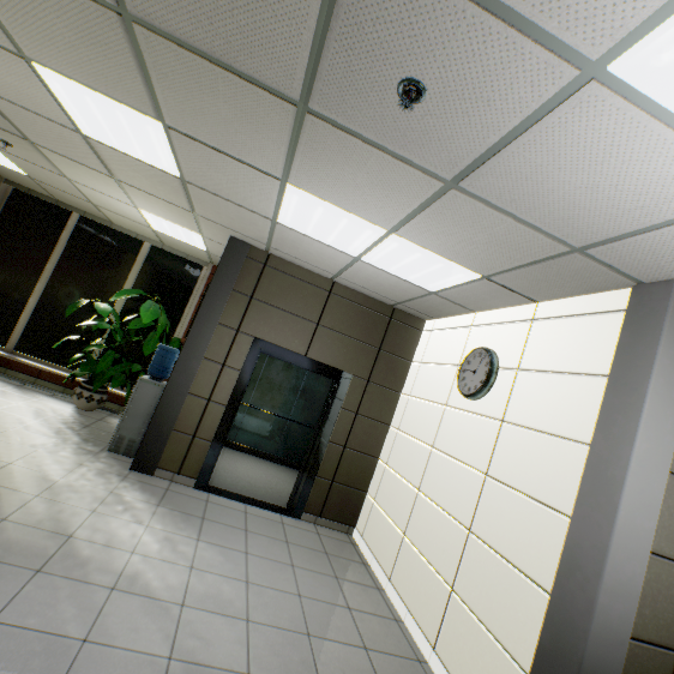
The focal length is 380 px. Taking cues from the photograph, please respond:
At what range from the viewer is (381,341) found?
573 centimetres

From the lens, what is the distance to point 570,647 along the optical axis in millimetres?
2290

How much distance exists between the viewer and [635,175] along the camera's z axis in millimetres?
1804

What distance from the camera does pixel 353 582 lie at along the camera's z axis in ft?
13.7

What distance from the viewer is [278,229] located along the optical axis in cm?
431

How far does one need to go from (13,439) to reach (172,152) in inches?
149

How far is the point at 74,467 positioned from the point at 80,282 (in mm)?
4407

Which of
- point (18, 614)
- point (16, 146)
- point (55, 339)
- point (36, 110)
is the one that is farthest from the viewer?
point (55, 339)

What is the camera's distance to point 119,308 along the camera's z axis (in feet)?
24.4

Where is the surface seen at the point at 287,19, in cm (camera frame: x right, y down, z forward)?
(-22, -139, 164)

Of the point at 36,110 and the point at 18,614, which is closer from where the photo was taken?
the point at 18,614

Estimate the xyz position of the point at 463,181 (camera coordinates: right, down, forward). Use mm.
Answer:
(763, -940, 2300)

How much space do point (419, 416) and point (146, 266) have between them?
239 inches

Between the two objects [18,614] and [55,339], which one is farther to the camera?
[55,339]

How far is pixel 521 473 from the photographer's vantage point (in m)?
3.13

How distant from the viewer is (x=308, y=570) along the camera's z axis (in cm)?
406

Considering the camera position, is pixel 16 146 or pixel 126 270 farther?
pixel 126 270

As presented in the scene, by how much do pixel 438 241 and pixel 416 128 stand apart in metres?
1.29

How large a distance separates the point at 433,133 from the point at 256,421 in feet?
22.0

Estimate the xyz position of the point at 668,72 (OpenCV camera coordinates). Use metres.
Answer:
(1.15, -0.92, 1.32)

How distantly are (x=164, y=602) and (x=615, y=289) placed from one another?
405cm

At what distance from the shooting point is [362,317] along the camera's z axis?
5670 mm

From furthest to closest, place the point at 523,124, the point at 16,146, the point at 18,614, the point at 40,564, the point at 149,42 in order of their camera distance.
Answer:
the point at 16,146 > the point at 40,564 > the point at 18,614 > the point at 149,42 > the point at 523,124
